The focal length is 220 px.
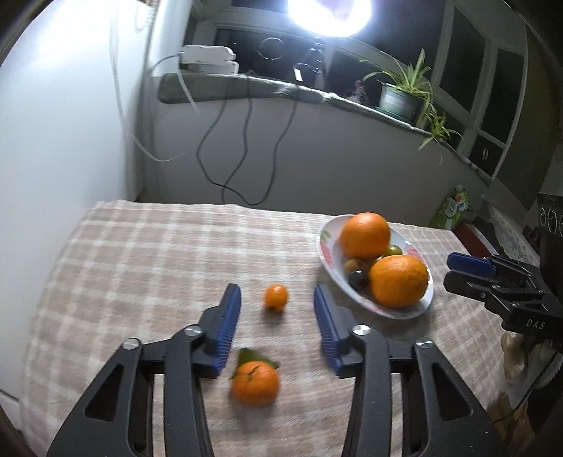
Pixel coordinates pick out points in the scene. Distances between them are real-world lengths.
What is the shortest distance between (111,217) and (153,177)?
334 millimetres

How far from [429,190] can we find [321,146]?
0.54 metres

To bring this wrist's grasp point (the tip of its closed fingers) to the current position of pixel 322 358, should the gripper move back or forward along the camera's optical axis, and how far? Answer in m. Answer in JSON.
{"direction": "forward", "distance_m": 0.047}

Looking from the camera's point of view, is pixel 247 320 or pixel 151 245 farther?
pixel 151 245

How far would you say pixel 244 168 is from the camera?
0.56m

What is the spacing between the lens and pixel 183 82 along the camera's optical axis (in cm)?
37.5

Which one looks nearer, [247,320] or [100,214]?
[247,320]

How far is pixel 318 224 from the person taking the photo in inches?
13.44

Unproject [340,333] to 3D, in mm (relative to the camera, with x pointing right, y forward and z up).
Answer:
(25, 77, -40)

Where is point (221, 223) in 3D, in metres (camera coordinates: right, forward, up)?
(-0.078, 0.294, 0.015)

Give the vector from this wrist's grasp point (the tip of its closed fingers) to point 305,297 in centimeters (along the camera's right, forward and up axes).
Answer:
(3.1, 10.1, -3.6)

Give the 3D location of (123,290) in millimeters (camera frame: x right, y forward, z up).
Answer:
(-162, 181, -60)

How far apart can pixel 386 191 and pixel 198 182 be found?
62.4 cm

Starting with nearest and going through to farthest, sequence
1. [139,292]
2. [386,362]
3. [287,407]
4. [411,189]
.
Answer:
[386,362]
[287,407]
[139,292]
[411,189]

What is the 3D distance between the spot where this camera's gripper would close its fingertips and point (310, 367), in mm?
101

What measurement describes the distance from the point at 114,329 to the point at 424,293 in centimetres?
31.8

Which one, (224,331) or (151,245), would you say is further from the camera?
(151,245)

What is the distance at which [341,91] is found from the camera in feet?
3.55

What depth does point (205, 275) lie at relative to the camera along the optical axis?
0.23 meters

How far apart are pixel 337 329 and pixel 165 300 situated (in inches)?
6.93

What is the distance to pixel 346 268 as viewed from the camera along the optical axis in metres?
0.25

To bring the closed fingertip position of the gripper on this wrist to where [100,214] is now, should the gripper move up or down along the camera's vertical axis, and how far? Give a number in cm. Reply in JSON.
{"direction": "up", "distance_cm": 6.3}

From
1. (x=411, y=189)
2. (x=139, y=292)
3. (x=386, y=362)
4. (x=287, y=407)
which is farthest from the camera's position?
(x=411, y=189)

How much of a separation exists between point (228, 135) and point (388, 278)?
18.66 inches

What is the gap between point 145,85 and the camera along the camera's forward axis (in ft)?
1.21

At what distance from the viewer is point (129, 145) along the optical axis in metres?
0.40

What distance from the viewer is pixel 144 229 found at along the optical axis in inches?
9.86
